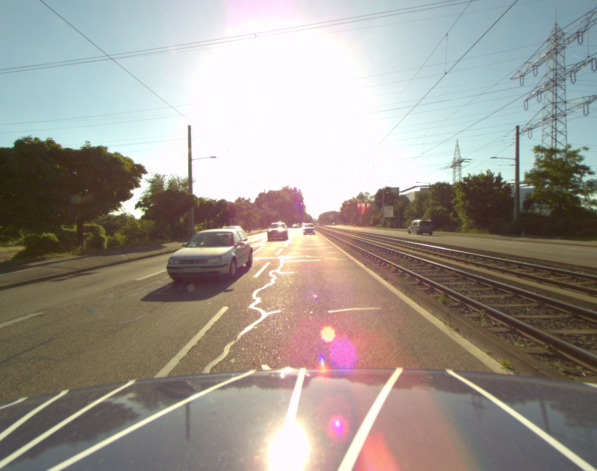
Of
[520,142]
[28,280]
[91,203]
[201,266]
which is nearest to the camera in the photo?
[201,266]

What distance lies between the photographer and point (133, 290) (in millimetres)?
7779

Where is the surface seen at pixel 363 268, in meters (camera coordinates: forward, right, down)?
(9.83, 2.25, 1.14)

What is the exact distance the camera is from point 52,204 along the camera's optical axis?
1349 centimetres

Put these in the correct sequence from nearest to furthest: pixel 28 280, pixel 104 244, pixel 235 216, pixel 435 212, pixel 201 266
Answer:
pixel 201 266
pixel 28 280
pixel 104 244
pixel 435 212
pixel 235 216

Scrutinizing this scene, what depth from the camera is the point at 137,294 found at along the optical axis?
719cm

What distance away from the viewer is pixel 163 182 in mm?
30392

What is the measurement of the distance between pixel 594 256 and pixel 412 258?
315 inches

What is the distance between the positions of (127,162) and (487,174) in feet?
125

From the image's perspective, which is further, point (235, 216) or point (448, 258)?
point (235, 216)

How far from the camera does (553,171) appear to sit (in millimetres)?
26153

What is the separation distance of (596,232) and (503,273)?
71.1 feet

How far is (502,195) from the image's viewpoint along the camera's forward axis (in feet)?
105

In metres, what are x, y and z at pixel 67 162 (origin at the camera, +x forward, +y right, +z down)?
(12.69, -10.19, -3.24)

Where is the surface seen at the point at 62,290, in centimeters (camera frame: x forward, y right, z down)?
(820, -664, 153)

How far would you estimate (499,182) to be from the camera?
3320cm

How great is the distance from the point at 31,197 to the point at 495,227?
130 feet

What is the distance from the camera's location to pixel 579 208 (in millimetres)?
25690

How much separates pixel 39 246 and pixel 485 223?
52.5 m

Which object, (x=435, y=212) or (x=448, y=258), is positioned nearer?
(x=448, y=258)

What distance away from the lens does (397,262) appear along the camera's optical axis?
1227 centimetres

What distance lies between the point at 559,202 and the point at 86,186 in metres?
36.1

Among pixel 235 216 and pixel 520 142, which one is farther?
pixel 235 216
